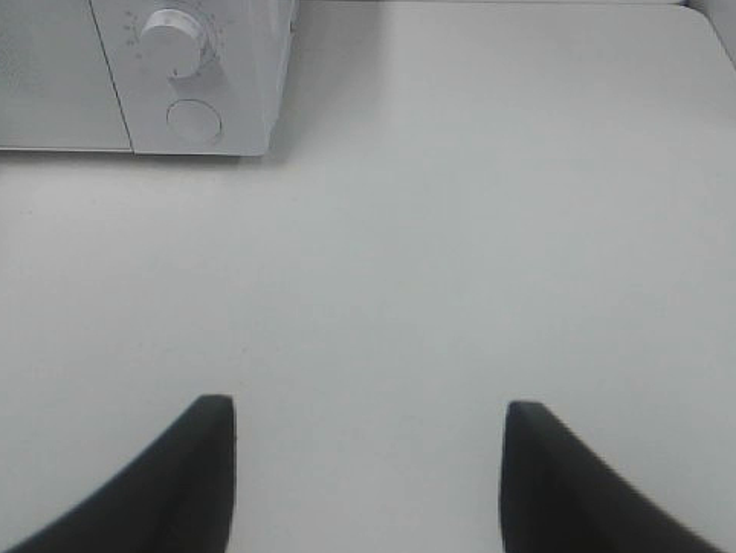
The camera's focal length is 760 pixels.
depth check: pixel x=513, y=40 vs pixel x=209, y=119, which is farther Answer: Pixel x=513, y=40.
How far is pixel x=209, y=119 to pixel x=391, y=93? A rough figure will do. Say it as you would aloud. Answer: One hundred fifty millimetres.
Give me the range from the camera to pixel x=391, y=93. A rough figure will do. Say it as you would aloud. Answer: Five hundred eighty millimetres.
